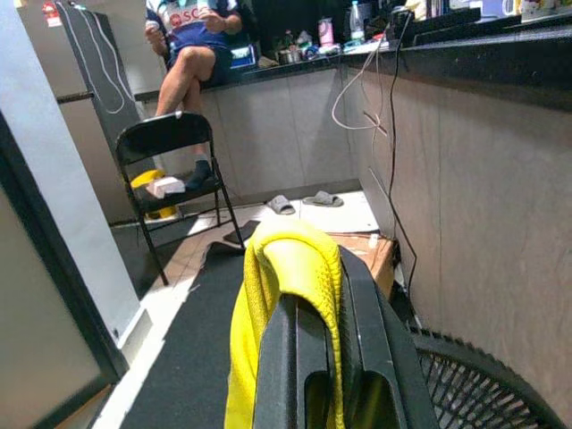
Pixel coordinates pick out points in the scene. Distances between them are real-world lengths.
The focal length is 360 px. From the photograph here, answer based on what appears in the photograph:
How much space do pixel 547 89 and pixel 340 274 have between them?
368 millimetres

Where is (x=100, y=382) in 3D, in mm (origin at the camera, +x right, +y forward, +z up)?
(-571, 1130, -532)

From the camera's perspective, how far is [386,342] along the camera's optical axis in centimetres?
7.2

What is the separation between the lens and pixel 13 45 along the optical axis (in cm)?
95.2

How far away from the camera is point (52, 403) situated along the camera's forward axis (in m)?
1.030

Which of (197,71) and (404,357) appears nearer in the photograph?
(404,357)

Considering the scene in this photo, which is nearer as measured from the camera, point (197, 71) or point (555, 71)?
point (555, 71)

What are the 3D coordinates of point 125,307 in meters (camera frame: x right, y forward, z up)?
(-0.542, 1.241, -0.327)

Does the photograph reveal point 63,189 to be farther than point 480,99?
Yes

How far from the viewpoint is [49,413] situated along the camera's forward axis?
1.028 meters

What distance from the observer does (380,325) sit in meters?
0.075

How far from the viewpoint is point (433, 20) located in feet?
2.614

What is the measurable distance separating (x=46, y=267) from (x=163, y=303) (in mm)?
581

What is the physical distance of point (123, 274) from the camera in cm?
125.6

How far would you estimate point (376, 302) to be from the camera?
8.1 cm

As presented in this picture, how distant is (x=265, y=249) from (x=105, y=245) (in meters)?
1.242

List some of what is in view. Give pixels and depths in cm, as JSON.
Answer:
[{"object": "person", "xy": [192, 54], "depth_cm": 162.6}]
